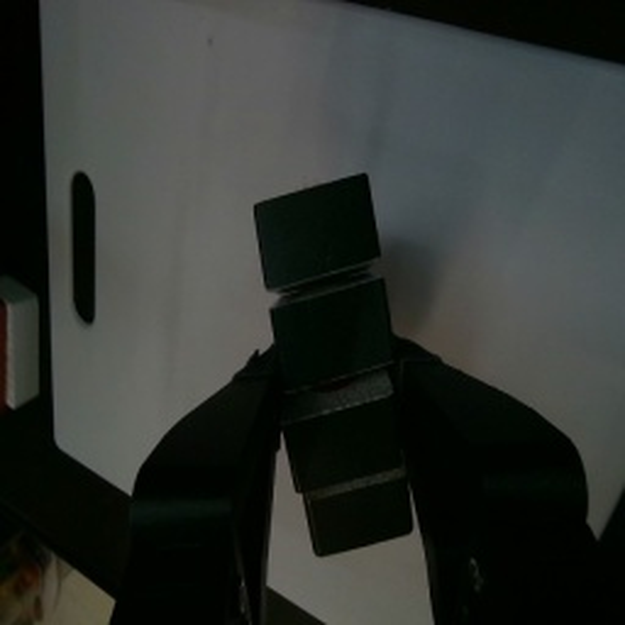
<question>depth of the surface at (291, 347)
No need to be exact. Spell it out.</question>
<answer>one hundred thirteen millimetres</answer>
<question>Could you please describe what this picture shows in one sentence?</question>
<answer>A dark gripper is positioned around a row of dark rectangular blocks above a pale board with a slot-shaped handle hole, in a dimly lit scene.</answer>
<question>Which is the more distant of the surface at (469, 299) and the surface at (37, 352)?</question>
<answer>the surface at (37, 352)</answer>
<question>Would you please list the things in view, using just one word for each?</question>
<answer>Gripper, blocks, board</answer>
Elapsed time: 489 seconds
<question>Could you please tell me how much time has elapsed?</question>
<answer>489 seconds</answer>
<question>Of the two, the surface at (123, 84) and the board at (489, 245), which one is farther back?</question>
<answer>the surface at (123, 84)</answer>
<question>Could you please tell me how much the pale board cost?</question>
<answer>Sorry, the photo can't show that.</answer>
